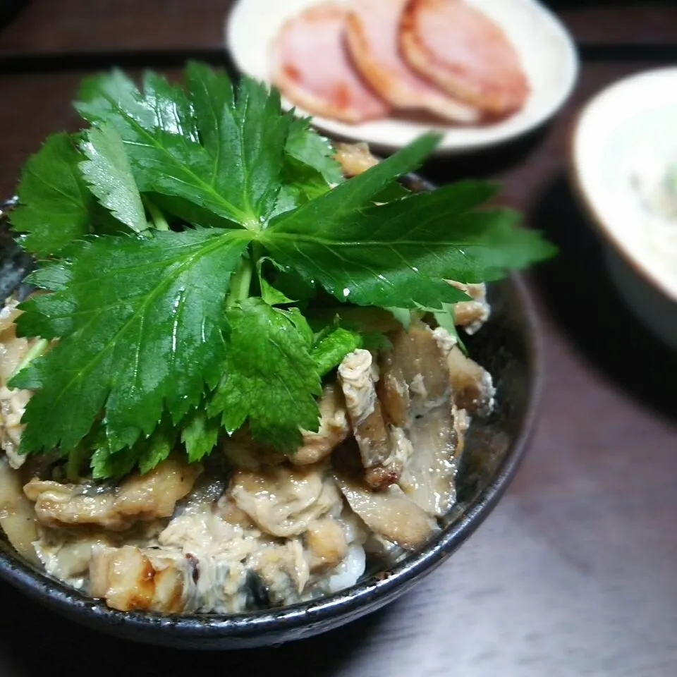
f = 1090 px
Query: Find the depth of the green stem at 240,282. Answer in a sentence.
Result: The green stem at 240,282 is at a depth of 8.9 inches.
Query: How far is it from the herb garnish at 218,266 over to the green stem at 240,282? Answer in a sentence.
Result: The straight-line distance between the herb garnish at 218,266 and the green stem at 240,282 is 0.4 inches.
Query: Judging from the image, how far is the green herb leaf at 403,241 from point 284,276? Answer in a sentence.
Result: The distance from the green herb leaf at 403,241 to point 284,276 is 1.0 inches.
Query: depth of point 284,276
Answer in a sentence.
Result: Along the camera's viewing axis, point 284,276 is 8.9 inches out.
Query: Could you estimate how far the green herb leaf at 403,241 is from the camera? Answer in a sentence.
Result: The camera sees the green herb leaf at 403,241 at a depth of 8.6 inches.
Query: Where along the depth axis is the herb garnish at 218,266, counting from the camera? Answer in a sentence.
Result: The herb garnish at 218,266 has a depth from the camera of 8.5 inches.
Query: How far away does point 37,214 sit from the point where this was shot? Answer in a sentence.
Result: The distance between the lens and point 37,214 is 9.2 inches.
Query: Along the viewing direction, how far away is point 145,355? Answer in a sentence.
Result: The depth at point 145,355 is 8.4 inches.
